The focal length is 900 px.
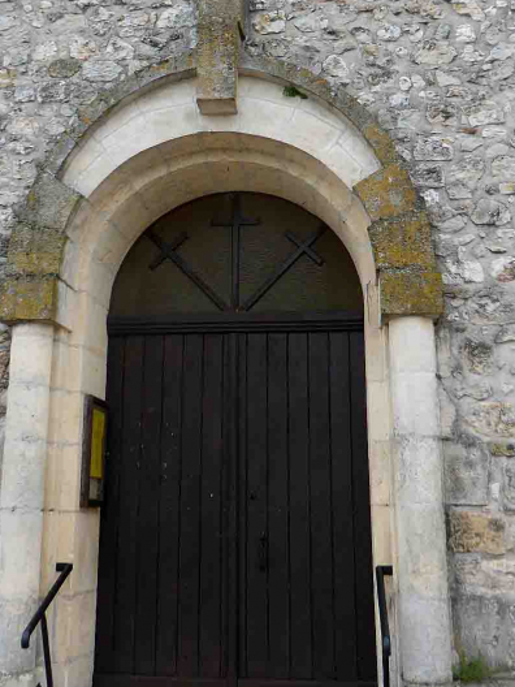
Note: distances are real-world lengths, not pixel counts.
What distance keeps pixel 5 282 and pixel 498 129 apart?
9.58ft

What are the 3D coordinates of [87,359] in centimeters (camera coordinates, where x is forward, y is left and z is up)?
(542, 102, -9)

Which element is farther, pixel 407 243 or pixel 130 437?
pixel 130 437

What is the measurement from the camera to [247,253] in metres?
5.83

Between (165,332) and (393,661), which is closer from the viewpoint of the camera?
(393,661)

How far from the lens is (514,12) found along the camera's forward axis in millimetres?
5172

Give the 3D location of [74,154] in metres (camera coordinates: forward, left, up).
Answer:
(5.19, 1.08, 1.11)

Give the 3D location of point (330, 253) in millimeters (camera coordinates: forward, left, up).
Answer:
(5743, -470, 583)

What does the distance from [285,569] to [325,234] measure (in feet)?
6.75

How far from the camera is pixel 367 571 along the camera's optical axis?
5384mm

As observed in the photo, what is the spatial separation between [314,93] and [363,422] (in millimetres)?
1981

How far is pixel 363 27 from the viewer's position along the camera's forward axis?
5.22 meters

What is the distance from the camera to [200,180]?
5678 millimetres

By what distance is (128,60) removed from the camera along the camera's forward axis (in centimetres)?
533

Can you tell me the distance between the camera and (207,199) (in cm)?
591

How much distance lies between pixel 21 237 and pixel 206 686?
2787 mm

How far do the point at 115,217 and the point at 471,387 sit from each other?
2312mm

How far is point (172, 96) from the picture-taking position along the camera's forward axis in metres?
5.28

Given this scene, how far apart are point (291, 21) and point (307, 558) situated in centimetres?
319

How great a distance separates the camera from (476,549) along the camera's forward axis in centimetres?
471
